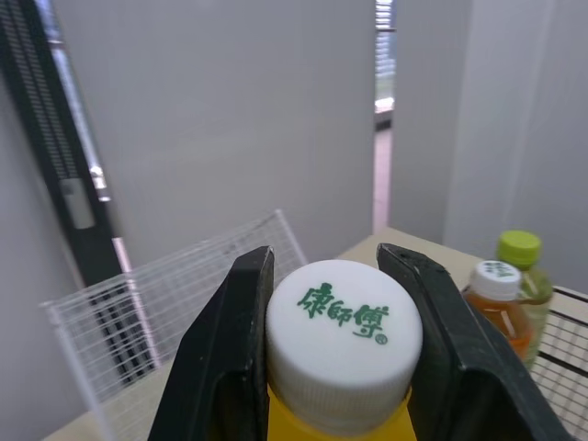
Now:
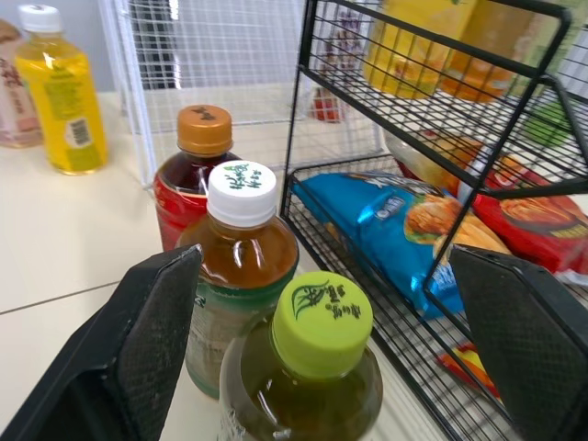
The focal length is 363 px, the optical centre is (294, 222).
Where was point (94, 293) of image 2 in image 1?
out of view
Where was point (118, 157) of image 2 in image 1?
out of view
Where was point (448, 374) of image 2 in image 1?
out of view
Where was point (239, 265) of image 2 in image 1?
out of view
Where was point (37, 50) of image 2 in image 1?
out of view
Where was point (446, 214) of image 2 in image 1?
out of view
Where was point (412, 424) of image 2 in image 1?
out of view
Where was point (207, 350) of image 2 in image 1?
out of view
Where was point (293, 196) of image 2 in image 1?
out of view
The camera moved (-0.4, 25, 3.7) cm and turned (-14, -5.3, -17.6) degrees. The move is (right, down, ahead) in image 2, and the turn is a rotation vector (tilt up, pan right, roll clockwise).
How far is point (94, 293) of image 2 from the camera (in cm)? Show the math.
Match in image 1: out of view, so can't triangulate
Depth by eye ≈ 28.1 cm
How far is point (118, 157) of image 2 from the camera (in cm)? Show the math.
Match in image 1: out of view, so can't triangulate
Depth by eye ≈ 42.9 cm
